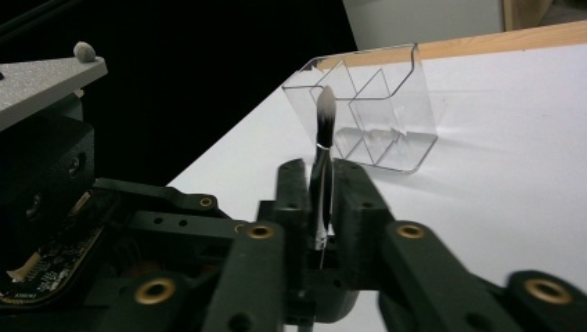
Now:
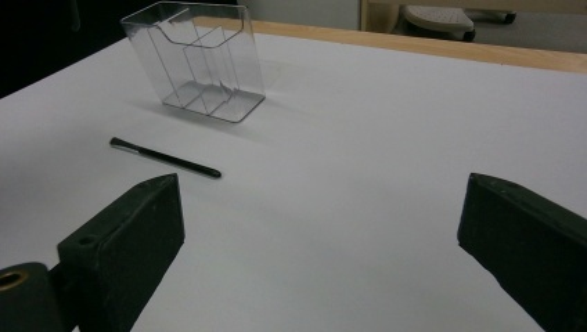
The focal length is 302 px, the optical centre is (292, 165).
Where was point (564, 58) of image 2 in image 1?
out of view
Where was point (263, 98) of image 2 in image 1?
[436, 138]
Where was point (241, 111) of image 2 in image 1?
[414, 157]
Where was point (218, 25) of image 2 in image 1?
[377, 70]
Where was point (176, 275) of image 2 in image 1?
out of view
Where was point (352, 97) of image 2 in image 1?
[570, 120]
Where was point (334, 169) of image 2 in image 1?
[583, 233]
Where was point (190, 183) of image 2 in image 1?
hidden
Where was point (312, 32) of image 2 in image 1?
[467, 45]
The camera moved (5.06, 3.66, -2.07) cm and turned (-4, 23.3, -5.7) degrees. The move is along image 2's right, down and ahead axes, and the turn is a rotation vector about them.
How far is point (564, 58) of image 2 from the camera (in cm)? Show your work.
In image 1: out of view, so can't triangulate
Depth by eye ≈ 37.7 cm
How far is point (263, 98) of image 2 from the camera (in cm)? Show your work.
In image 1: (436, 138)
Lens distortion: small
Corrected for the turn = (436, 138) rotated by (4, -23.3, 5.7) degrees = (307, 127)
Disparity in x = 307 − 263 = 44 px
Pixels from centre = 307 − 292 = 15 px
Depth = (focal length × move right − pixels from centre × move ahead) ÷ disparity = (302 × 5.06 − 15 × (-2.07)) ÷ 44 = (1528.12 − (-31.05)) ÷ 44 = 1559.17 ÷ 44 = 35.4 cm
